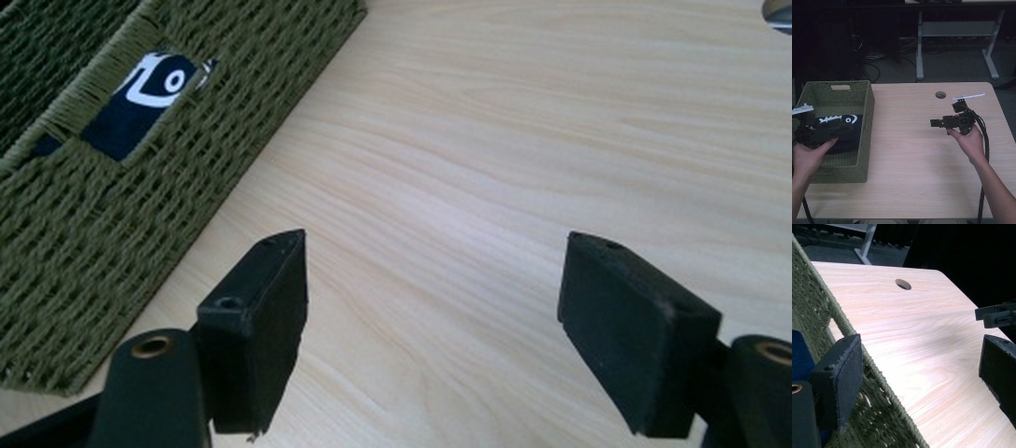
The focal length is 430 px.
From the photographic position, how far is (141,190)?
276 millimetres

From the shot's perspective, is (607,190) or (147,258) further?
(147,258)

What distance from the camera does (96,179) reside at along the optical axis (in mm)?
254

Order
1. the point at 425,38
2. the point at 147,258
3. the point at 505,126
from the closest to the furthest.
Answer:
the point at 505,126 < the point at 147,258 < the point at 425,38

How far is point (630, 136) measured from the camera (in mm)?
224

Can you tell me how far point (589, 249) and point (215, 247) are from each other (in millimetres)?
277

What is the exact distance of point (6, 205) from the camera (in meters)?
0.23

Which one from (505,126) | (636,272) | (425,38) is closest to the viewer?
(636,272)

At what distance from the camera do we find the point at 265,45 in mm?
312

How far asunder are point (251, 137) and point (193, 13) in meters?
0.09

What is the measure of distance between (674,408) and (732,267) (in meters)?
0.14

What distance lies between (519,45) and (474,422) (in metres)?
0.23

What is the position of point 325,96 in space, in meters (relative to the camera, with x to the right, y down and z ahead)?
(-0.057, -0.102, 0.342)

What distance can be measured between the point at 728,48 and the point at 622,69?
1.96 inches

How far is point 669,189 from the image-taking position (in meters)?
0.20

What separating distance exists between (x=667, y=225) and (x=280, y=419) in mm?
215

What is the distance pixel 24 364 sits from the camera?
0.842 ft

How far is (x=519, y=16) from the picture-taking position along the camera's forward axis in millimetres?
300

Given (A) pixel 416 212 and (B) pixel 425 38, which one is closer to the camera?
(A) pixel 416 212

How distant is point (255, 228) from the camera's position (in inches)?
11.86

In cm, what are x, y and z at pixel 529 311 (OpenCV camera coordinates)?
(6.3, 4.2, 20.1)

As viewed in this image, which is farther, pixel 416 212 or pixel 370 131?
pixel 370 131

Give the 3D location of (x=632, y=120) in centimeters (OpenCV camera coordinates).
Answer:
(12.7, -5.5, 22.8)
